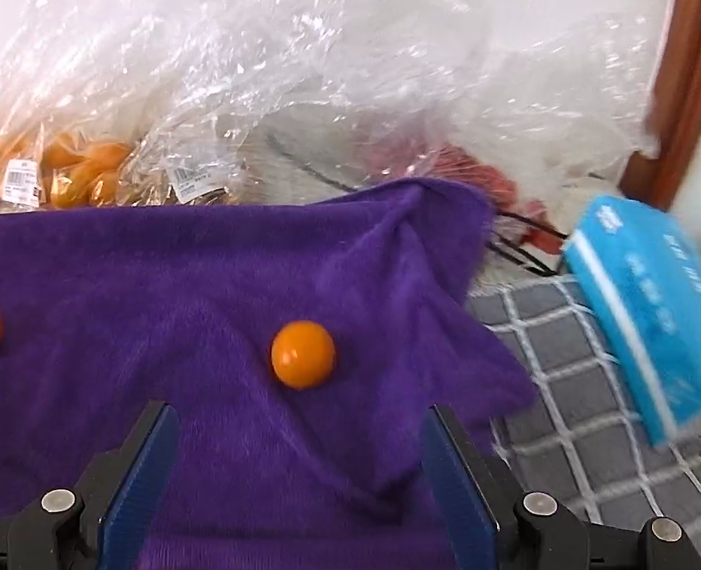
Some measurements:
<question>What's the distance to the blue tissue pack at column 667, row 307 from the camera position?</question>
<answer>I'd say 213mm.</answer>
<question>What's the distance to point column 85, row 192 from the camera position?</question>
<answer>I'd say 303mm.</answer>
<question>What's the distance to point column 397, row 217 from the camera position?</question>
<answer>I'd say 279mm.</answer>
